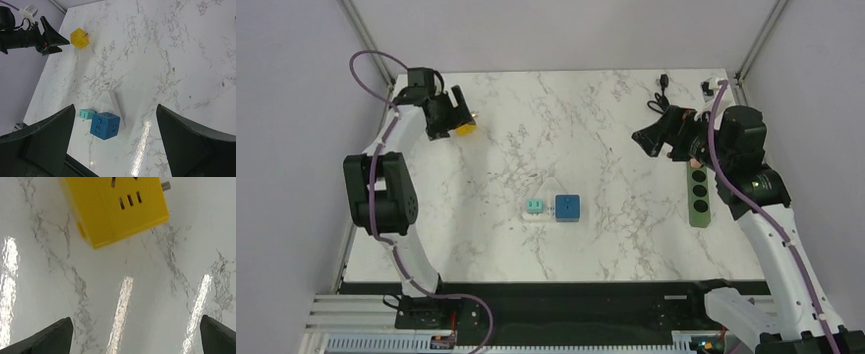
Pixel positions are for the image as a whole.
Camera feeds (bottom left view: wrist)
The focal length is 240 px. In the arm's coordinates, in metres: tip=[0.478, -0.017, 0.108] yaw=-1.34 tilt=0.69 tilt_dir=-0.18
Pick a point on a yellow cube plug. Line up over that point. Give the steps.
Yellow cube plug: pixel (113, 192)
Going straight down, the gripper lands at: (106, 289)
Gap right in the image ~ -0.005 m (measured parallel to the ground, though from here the point appears right of the landing spot)
Gap up in the image ~ 0.078 m
Image right, in the arm's axes = (cos(yaw), sin(yaw)) = (cos(-1.34), sin(-1.34)) = (0.229, -0.973)
Image up, in the arm's axes = (-sin(yaw), cos(yaw)) = (0.973, 0.229)
Move = gap right * image right + gap up * image up = -0.005 * (0.229, -0.973) + 0.078 * (0.973, 0.229) = (0.075, 0.023) m
Target = tip + move = (0.478, -0.017) + (0.075, 0.023) = (0.553, 0.006) m
Distance to move = sqrt(0.075**2 + 0.023**2) = 0.078 m
Lined up before the move (within 0.02 m)? 0.078 >= 0.02, so no
